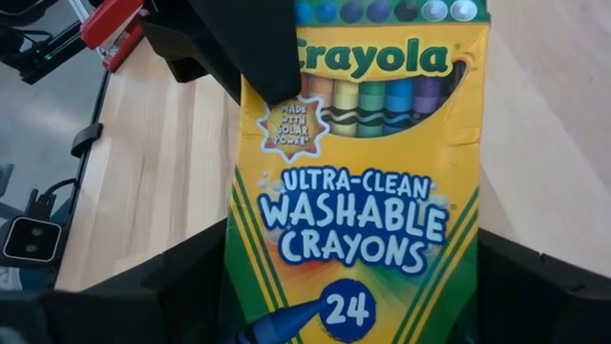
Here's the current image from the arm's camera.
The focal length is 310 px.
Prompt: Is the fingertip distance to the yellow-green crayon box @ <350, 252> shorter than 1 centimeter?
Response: No

